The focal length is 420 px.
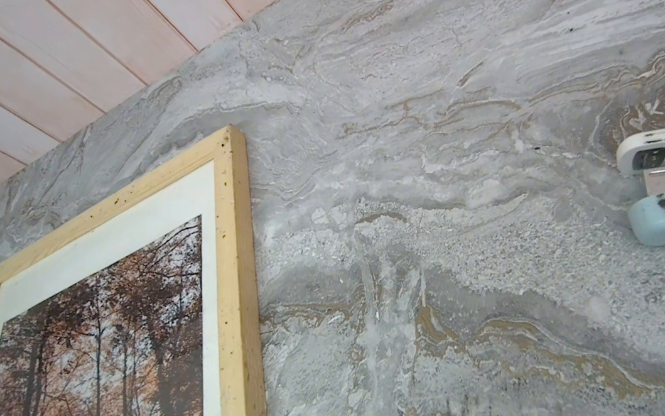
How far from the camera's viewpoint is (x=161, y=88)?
1.727 feet

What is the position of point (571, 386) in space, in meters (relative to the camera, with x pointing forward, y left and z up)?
(0.192, -0.119, -0.084)

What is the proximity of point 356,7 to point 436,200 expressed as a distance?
21.5 centimetres

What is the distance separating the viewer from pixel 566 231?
222mm

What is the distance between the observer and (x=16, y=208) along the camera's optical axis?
23.20 inches

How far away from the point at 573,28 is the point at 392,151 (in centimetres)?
14.7

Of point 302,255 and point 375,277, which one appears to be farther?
point 302,255

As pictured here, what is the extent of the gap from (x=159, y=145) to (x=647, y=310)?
456 mm

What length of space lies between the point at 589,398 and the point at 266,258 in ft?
0.774

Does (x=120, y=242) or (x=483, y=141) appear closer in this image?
(x=483, y=141)

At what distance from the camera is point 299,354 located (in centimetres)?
28.7

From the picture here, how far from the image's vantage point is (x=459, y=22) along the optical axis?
0.328 meters

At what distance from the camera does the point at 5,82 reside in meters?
0.530

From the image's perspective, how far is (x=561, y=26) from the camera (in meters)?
0.277

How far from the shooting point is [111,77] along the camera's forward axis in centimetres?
53.6

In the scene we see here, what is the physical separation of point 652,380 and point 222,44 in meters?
0.484

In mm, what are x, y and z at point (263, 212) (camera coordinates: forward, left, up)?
(359, 54, -4)

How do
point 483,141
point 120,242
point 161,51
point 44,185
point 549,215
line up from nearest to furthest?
point 549,215
point 483,141
point 120,242
point 161,51
point 44,185

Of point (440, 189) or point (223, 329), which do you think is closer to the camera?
point (440, 189)

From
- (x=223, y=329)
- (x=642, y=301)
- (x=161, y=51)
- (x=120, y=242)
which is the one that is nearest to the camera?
(x=642, y=301)

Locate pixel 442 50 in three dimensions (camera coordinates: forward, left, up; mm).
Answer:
(326, -87, 115)

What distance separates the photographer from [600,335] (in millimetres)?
193

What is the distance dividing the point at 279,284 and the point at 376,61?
189mm
